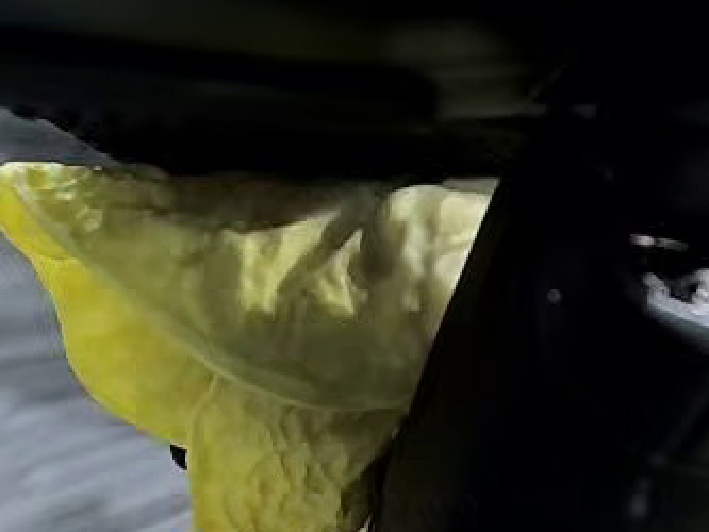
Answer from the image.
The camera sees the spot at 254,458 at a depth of 3.4 inches.
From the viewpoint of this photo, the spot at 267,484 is 3.4 inches away.
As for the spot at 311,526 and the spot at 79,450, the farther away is the spot at 79,450.
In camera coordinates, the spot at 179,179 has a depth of 3.6 inches.
